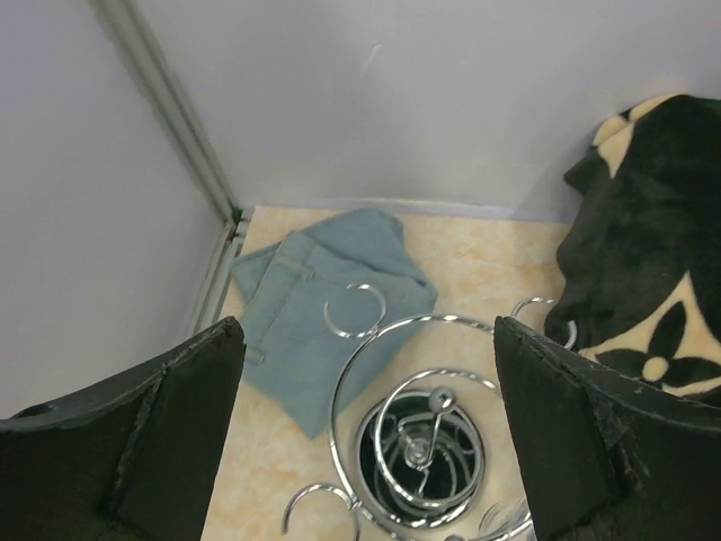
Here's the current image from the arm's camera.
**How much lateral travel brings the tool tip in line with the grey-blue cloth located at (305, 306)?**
80 millimetres left

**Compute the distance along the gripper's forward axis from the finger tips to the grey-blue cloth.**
246 millimetres

